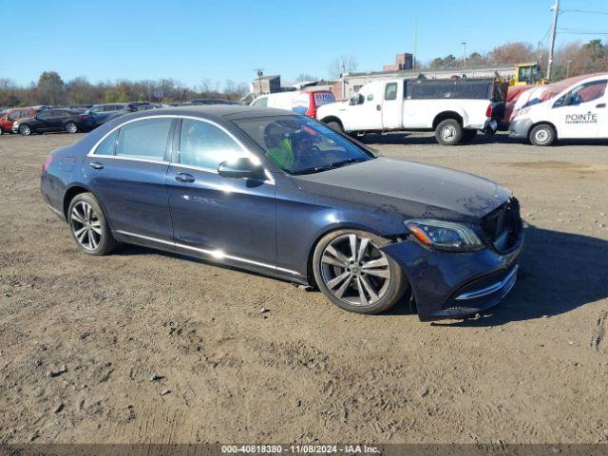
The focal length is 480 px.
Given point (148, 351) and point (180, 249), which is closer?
point (148, 351)

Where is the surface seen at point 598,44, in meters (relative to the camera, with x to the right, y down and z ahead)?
(41.75, -26.10, 67.81)

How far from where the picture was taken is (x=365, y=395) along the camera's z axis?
8.97 feet

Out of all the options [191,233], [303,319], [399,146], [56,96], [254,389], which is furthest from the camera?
[56,96]

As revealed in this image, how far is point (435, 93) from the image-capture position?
15242 millimetres

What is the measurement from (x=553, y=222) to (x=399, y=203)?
10.9 feet

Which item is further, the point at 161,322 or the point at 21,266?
the point at 21,266

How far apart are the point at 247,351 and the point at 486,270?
1.73 metres

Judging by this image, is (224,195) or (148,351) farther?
(224,195)

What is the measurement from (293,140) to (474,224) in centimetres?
185

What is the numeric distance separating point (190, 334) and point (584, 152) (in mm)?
12004

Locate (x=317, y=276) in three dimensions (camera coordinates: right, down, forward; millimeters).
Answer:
(107, 380, 3705)

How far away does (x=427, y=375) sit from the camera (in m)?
2.90

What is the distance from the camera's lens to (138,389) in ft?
9.41

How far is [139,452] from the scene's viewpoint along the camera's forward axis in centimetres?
238

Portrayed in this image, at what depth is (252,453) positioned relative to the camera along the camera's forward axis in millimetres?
2348

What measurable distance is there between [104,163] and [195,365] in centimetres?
271

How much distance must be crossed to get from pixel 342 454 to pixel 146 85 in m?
84.8

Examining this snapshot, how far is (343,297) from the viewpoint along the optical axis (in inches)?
144

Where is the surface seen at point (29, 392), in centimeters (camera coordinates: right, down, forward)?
(-163, 98, 285)

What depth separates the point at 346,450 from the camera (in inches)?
92.0

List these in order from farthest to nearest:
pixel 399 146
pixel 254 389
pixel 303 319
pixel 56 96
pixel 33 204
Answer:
pixel 56 96 → pixel 399 146 → pixel 33 204 → pixel 303 319 → pixel 254 389

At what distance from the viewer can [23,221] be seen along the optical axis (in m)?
6.80
